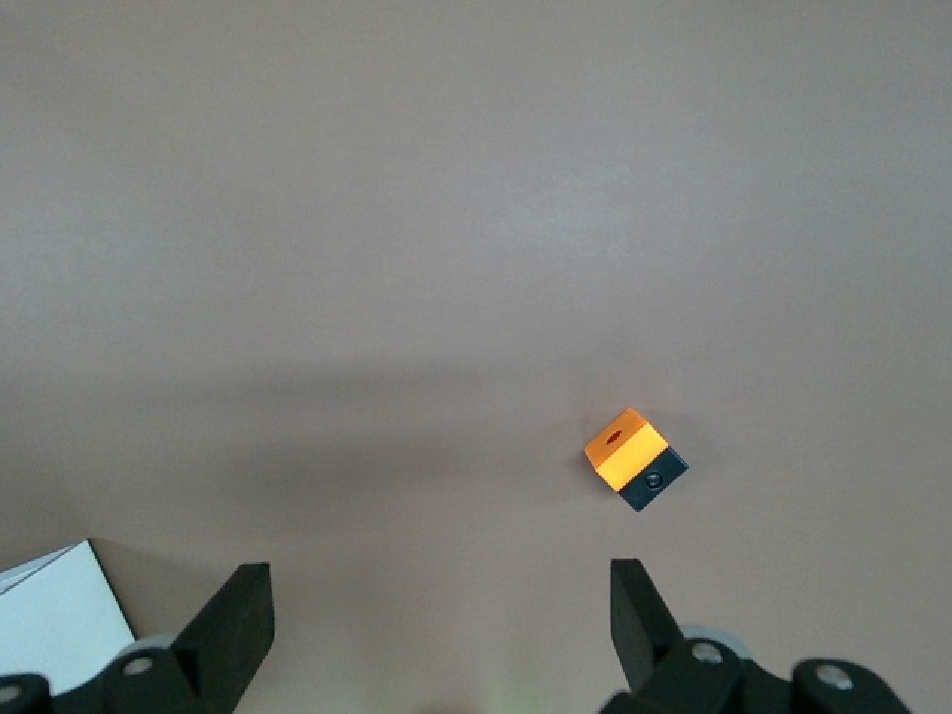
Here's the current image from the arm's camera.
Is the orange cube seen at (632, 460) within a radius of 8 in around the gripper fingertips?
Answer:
no
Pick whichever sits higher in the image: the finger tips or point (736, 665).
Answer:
the finger tips
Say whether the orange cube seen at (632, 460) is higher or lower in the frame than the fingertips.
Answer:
higher
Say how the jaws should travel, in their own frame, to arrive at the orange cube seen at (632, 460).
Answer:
right by 6.6 in, down by 3.5 in, forward by 15.9 in
